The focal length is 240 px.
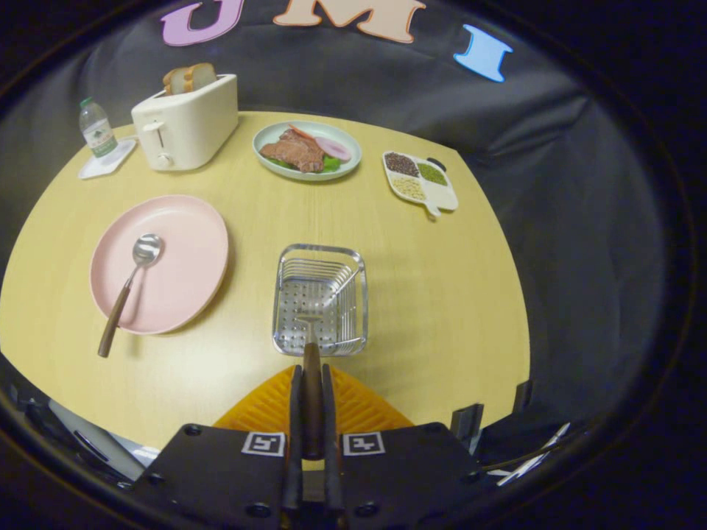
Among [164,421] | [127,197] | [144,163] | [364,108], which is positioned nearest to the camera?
[164,421]

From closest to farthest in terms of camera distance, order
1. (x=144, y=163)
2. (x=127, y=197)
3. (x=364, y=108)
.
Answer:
(x=127, y=197) → (x=144, y=163) → (x=364, y=108)

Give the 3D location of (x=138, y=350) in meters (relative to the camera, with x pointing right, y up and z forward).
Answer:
(-0.253, -0.118, 0.184)

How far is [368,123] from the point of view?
0.604 meters

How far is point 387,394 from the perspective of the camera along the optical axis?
0.259 m

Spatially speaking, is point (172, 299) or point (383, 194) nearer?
point (172, 299)

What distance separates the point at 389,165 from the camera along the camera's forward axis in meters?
0.444

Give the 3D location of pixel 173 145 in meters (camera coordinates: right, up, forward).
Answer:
(-0.262, 0.218, 0.246)

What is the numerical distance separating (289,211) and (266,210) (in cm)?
3.4

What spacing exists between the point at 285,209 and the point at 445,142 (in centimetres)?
61.4

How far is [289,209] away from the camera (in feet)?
1.124

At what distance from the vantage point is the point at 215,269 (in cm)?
25.4

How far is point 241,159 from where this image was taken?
364mm

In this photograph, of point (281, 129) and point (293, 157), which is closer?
point (293, 157)

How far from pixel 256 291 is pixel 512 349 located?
447mm

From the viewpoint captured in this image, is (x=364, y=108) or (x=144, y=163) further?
(x=364, y=108)

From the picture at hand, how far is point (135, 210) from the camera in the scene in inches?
9.14

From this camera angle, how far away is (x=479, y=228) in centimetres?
46.5

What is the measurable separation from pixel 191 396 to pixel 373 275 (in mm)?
293

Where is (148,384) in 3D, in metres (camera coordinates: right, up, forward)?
(-0.234, -0.162, 0.170)

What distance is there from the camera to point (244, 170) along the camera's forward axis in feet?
1.162

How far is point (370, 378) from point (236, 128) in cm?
59.0

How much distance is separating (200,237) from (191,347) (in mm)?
164
